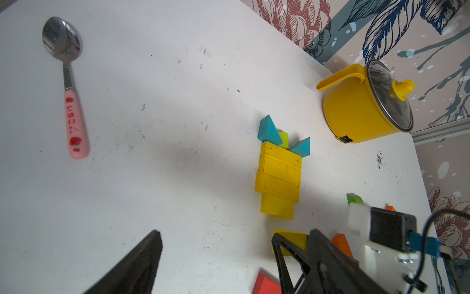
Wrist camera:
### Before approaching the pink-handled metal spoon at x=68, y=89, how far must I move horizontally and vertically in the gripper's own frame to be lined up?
Left: 206 mm; up: 52 mm

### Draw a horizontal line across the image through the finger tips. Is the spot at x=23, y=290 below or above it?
Below

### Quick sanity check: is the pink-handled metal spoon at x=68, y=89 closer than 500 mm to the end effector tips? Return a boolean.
True

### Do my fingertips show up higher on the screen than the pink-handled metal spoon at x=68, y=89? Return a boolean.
False

